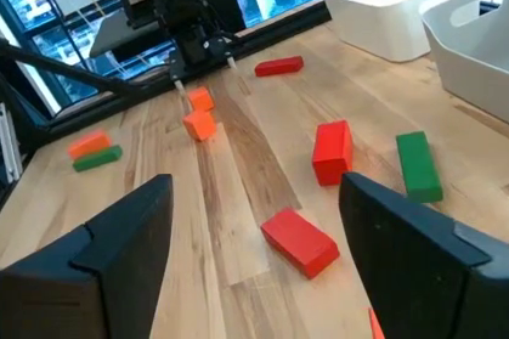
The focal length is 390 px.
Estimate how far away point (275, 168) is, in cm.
41.7
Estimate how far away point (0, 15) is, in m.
3.38
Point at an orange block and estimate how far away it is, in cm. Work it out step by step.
Location: (96, 142)
Opposite edges: (68, 152), (107, 137)
Apparent span = sqrt((107 - 68)^2 + (152 - 137)^2) = 42 px
Real span: about 6.3 cm
Depth = focal length * real span / apparent span = 390 * 6.3 / 42 = 58.5 cm
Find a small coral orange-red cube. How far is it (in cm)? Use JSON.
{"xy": [201, 100], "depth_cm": 60.8}
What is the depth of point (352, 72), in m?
0.53
